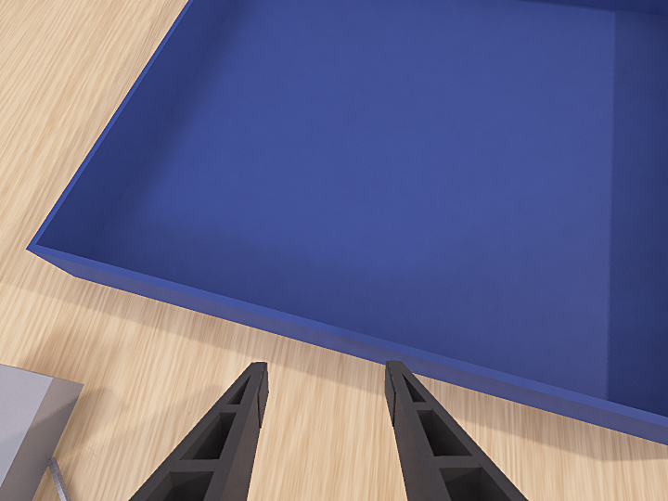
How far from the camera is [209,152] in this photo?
0.25 m

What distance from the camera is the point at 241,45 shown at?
28.6 cm

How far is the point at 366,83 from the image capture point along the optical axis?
264mm

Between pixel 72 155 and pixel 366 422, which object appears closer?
pixel 366 422

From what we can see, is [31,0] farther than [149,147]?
Yes

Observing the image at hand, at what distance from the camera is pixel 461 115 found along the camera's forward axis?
0.812 feet

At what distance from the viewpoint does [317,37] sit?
28.5 cm

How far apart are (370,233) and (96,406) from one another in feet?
0.52

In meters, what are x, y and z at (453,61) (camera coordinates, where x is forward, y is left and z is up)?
(0.267, -0.078, 0.123)

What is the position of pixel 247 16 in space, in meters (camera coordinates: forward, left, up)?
(0.299, 0.063, 0.171)

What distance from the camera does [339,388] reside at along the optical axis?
0.619ft

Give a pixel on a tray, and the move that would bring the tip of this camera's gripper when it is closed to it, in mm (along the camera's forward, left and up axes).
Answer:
(404,190), offset (89, -41, 76)

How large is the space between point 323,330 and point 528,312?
0.10 metres

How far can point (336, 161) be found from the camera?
23.9 centimetres

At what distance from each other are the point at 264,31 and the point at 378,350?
242 mm

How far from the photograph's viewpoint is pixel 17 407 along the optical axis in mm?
173

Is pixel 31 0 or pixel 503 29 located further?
pixel 31 0

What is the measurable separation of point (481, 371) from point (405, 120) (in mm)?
157
